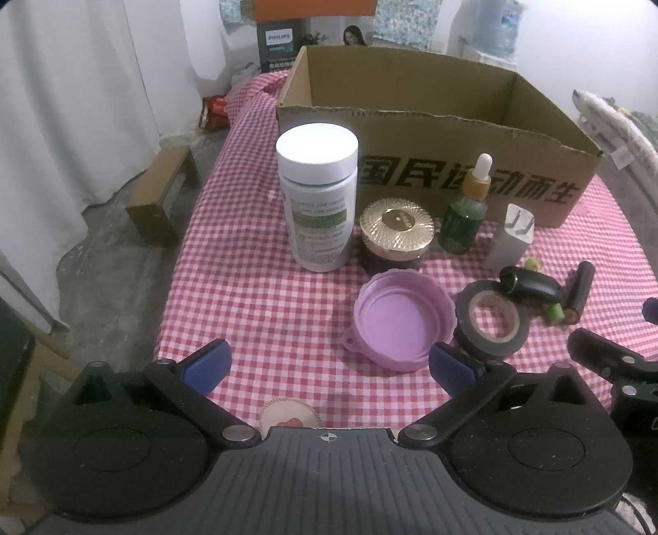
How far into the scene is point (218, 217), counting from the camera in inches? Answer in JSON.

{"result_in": 11.0}

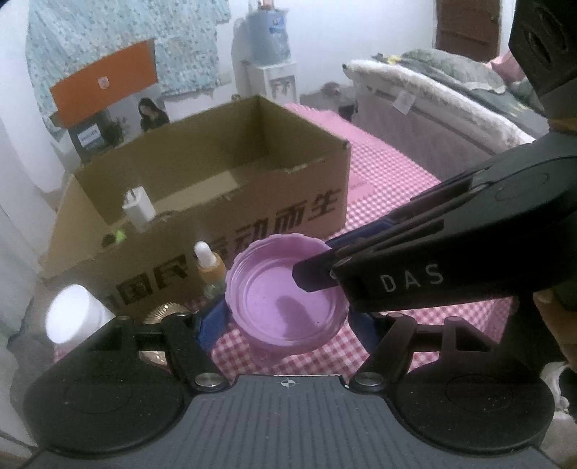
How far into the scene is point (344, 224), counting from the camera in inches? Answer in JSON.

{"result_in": 11.8}

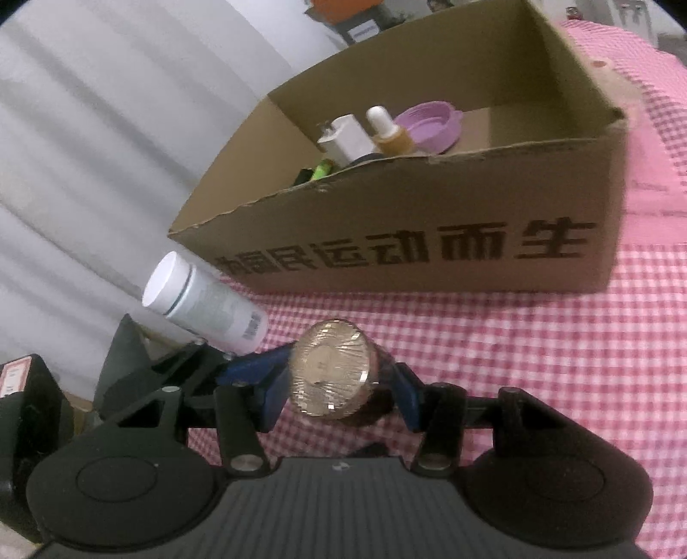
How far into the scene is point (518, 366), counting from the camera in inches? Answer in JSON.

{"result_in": 5.6}

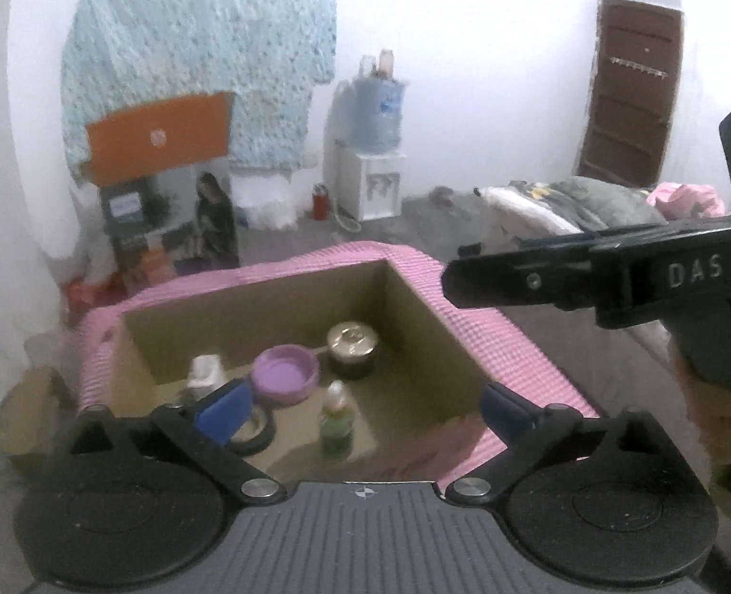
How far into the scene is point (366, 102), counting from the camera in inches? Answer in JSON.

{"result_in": 59.7}

